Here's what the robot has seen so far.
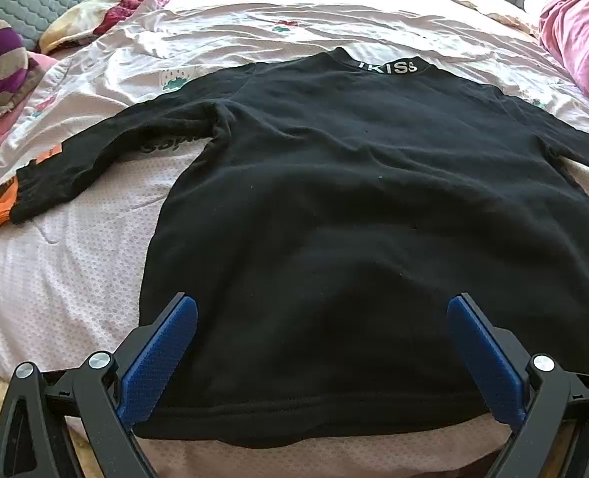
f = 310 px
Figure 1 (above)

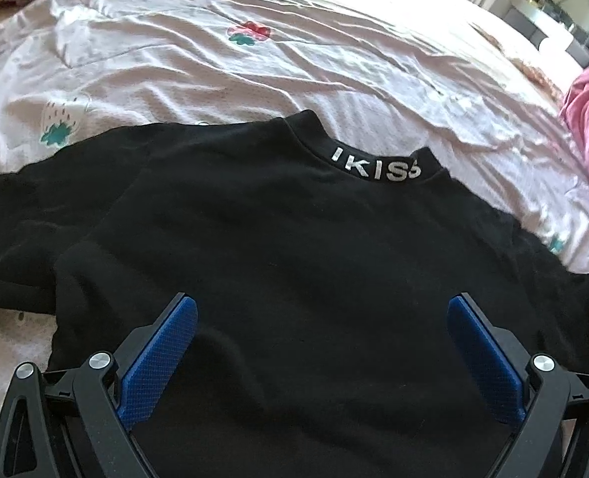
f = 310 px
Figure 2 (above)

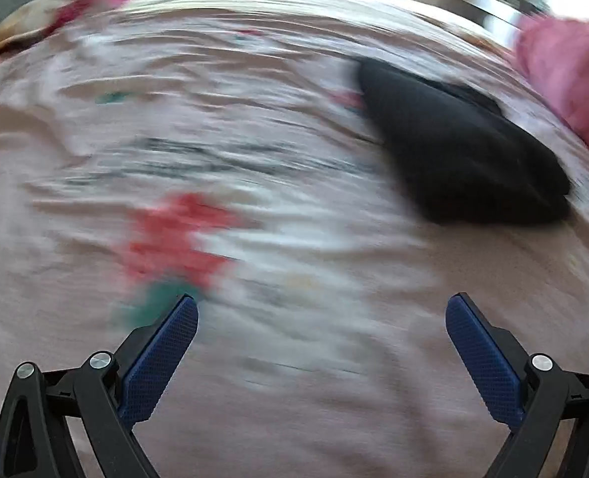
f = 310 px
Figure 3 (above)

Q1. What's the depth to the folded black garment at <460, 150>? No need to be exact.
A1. 0.20m.

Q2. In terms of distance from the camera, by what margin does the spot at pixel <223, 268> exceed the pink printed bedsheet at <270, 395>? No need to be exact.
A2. 0.04m.

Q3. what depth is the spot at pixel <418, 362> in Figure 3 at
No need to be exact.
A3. 0.15m.

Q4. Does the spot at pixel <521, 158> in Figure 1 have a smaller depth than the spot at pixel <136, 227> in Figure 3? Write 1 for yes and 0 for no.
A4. 0

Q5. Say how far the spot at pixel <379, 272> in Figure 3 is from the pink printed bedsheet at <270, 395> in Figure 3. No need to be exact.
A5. 0.10m.

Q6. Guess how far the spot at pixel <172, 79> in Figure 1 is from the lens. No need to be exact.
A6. 0.39m.

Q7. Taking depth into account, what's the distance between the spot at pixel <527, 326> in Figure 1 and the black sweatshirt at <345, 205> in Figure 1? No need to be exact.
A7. 0.17m.

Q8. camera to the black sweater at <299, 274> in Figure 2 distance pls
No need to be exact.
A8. 0.21m.

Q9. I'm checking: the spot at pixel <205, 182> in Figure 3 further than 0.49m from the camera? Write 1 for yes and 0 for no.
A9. 0

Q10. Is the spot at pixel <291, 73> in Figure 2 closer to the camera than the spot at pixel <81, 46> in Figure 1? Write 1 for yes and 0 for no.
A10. 1

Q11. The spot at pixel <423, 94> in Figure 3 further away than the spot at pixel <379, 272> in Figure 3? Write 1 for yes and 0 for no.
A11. 1

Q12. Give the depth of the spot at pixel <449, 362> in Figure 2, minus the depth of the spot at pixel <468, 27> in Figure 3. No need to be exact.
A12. -0.81m.

